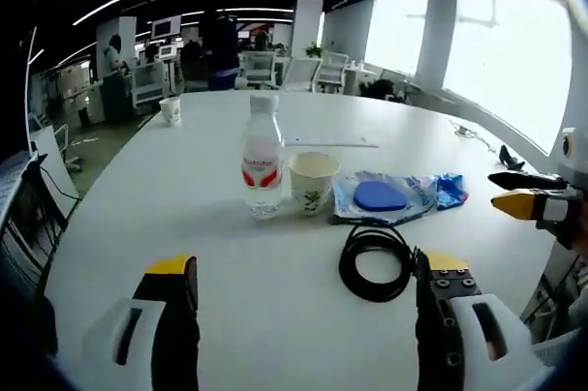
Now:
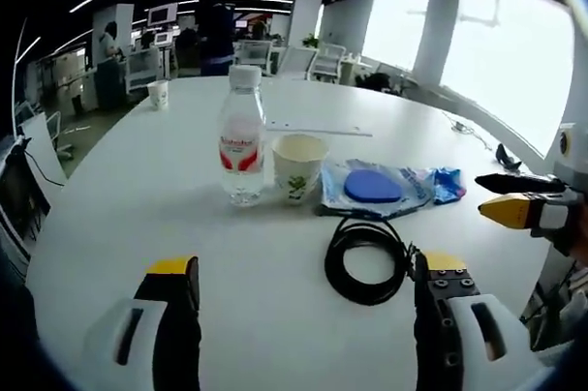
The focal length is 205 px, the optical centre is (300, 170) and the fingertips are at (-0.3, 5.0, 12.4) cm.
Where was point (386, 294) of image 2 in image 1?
[394, 292]
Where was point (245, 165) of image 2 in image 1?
[266, 182]
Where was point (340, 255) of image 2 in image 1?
[352, 259]
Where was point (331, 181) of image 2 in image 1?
[342, 193]
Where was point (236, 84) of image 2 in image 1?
[255, 110]
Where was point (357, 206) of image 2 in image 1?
[367, 215]
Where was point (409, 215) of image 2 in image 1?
[414, 221]
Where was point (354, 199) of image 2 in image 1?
[363, 209]
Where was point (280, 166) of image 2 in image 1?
[296, 182]
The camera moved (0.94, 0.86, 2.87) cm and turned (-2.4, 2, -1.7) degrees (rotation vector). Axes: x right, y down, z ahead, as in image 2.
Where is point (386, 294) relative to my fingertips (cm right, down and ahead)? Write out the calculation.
Match in image 1: (394, 292)
Lens distortion: too large to triangulate
Depth ≈ 18.3 cm
Right of the camera ≈ 9.7 cm
Down from the camera ≈ 13.8 cm
From the fingertips = (right, down, depth) - fingertips = (9.7, 13.8, 18.3) - (-0.3, 5.0, 12.4) = (10.0, 8.8, 5.9) cm
Between the fingers? no
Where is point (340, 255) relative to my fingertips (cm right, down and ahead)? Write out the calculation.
Match in image 1: (352, 259)
Lens distortion: small
Corrected for the turn = (352, 259) rotated by (2.4, -2, 1.7) degrees = (341, 250)
Shift in y = 250 - 255 = -5 px, too small to triangulate
Depth ≈ 22.1 cm
Right of the camera ≈ 4.7 cm
Down from the camera ≈ 9.8 cm
From the fingertips = (right, down, depth) - fingertips = (4.7, 9.8, 22.1) - (-0.3, 5.0, 12.4) = (5.0, 4.8, 9.7) cm
Between the fingers? no
